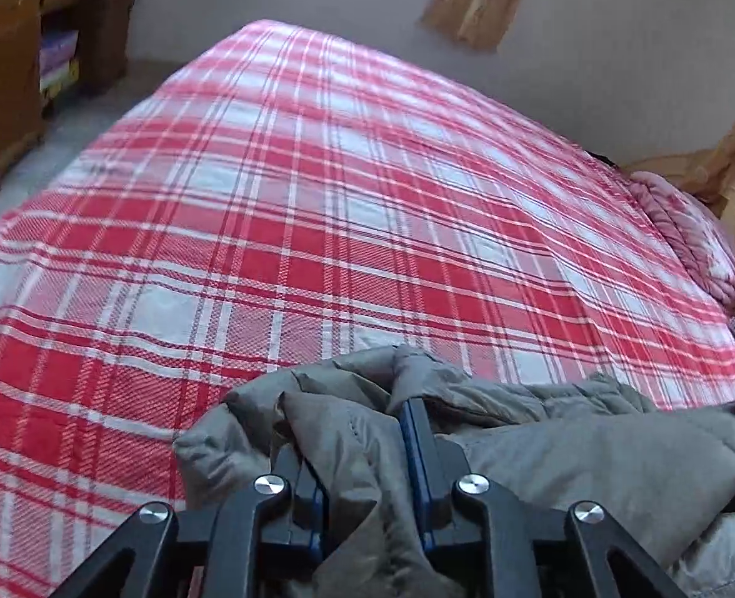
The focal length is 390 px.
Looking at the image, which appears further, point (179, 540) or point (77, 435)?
point (77, 435)

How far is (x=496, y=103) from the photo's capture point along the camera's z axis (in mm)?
1151

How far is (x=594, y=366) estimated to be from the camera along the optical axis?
1.210ft

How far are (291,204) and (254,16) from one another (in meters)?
1.810

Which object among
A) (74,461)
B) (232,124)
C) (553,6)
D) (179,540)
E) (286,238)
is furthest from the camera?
(553,6)

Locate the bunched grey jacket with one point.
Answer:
(599, 450)

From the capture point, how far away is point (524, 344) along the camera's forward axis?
14.06 inches

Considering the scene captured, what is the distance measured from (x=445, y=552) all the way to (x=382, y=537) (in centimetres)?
1.8

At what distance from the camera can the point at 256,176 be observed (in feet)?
1.271

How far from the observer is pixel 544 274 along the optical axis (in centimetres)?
46.0

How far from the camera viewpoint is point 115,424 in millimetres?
184

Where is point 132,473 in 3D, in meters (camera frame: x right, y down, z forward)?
(-0.132, 0.097, 0.170)

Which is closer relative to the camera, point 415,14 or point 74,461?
point 74,461

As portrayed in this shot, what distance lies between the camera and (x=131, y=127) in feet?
1.298

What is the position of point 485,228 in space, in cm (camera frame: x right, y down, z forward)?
(15.3, -9.3, 48.1)

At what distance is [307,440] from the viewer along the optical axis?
100 mm

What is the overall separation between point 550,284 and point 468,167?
26.5 cm
